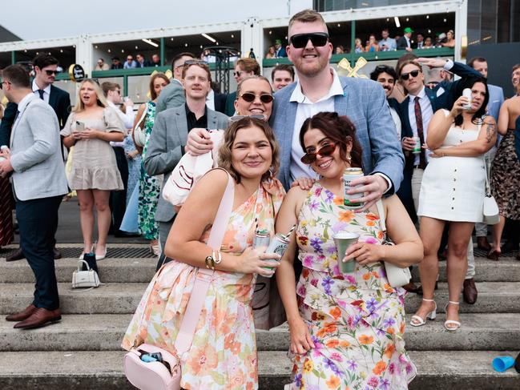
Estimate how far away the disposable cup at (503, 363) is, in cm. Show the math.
Opposite edges: (491, 364), (514, 364)
Actual span ≈ 16.6 cm
Span in the image = 514 - 491 = 23 px
Focal length ≈ 490 px
Distance = focal length · actual span / span in the image = 490 · 16.6 / 23 = 353.7 cm
